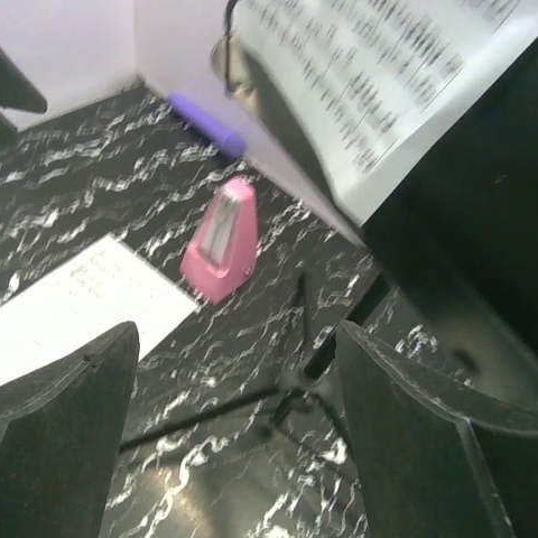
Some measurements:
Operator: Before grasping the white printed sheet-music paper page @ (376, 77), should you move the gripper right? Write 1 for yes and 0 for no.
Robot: 1
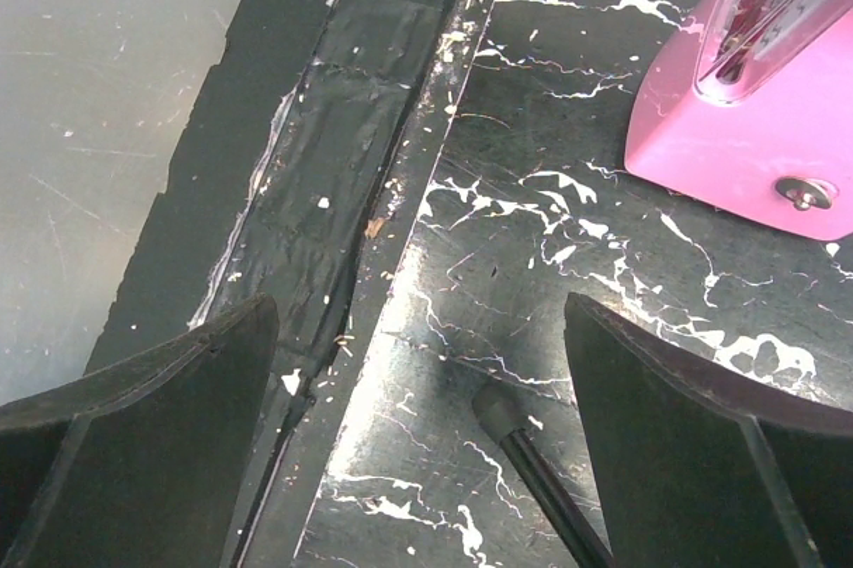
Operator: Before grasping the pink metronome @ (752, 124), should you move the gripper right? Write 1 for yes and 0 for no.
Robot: 1
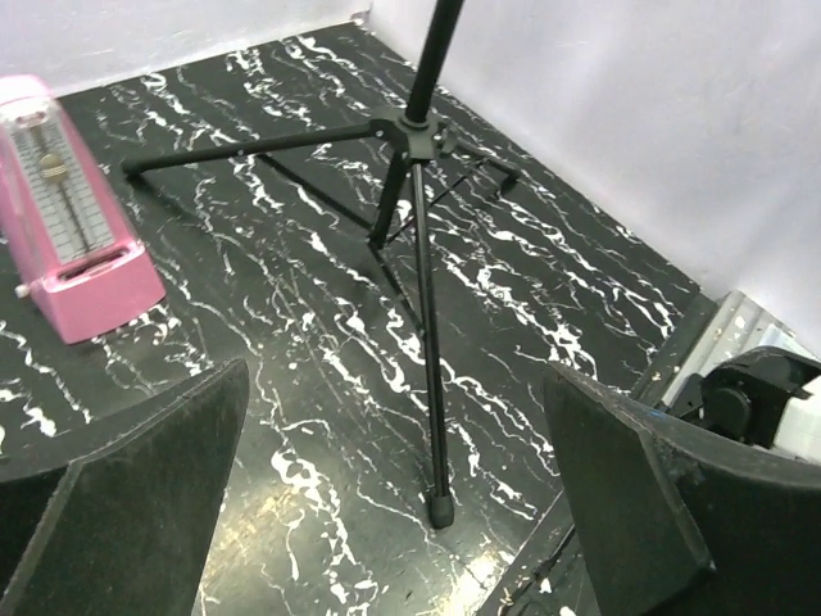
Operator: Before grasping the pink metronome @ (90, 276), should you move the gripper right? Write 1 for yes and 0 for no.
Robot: 0
